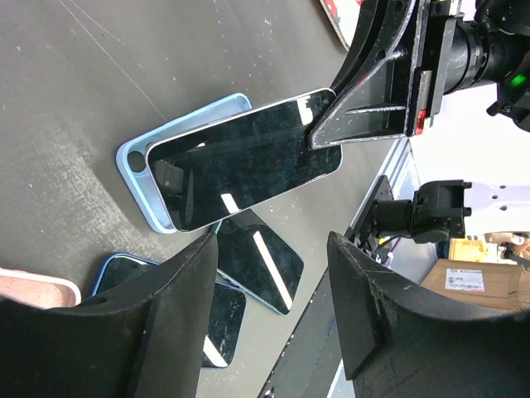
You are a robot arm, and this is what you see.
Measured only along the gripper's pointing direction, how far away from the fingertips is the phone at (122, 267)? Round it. 1 in
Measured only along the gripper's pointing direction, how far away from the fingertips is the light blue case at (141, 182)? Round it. 3 in
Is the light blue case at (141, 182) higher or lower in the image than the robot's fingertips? higher
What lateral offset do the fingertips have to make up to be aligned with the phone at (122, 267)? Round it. 4 in to the left
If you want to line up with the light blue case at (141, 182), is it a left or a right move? left
